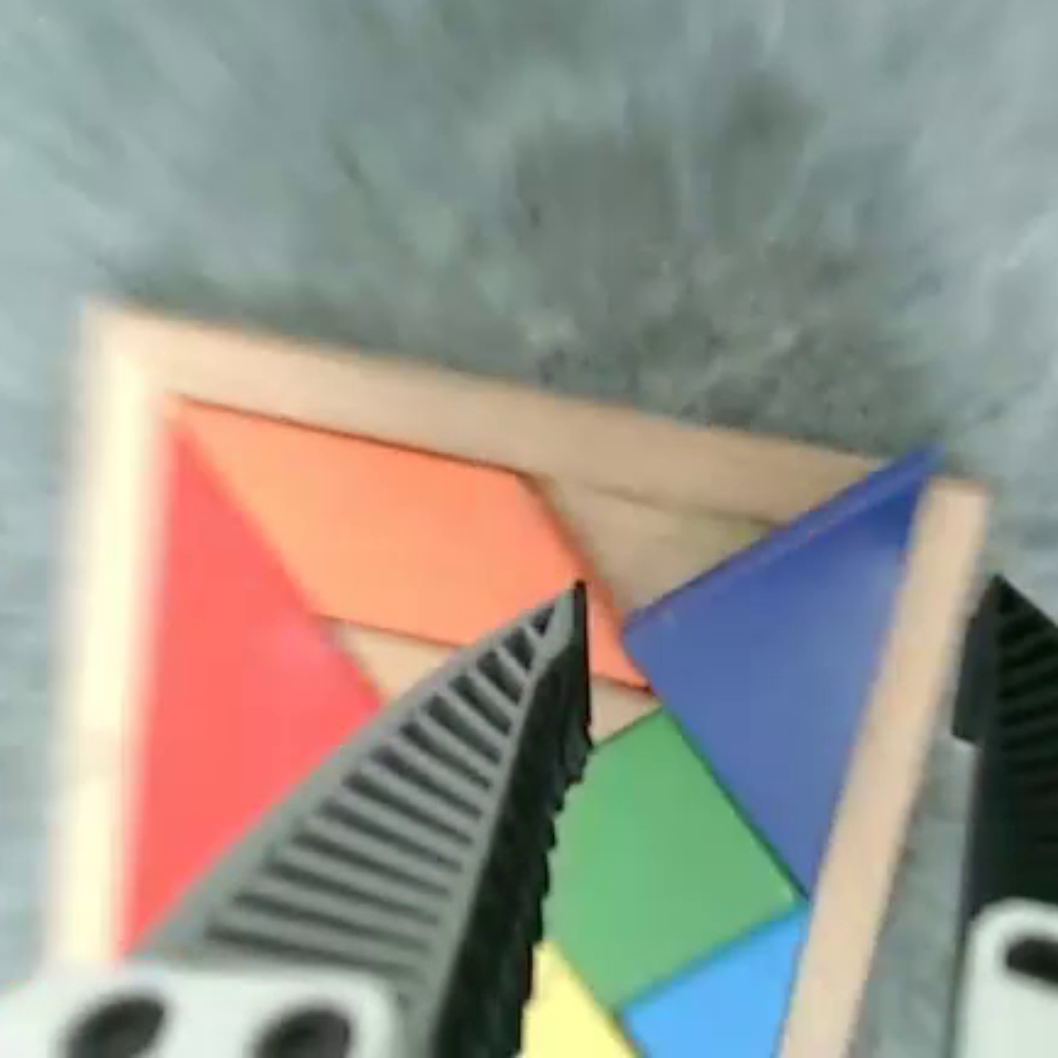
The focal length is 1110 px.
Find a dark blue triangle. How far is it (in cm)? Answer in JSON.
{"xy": [756, 653], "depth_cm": 14.9}
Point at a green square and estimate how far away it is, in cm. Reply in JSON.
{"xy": [665, 875], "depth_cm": 16.2}
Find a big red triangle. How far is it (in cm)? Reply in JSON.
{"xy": [252, 697], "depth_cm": 16.4}
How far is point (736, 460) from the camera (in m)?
0.15
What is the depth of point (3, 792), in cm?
18.2
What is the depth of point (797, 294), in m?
0.15
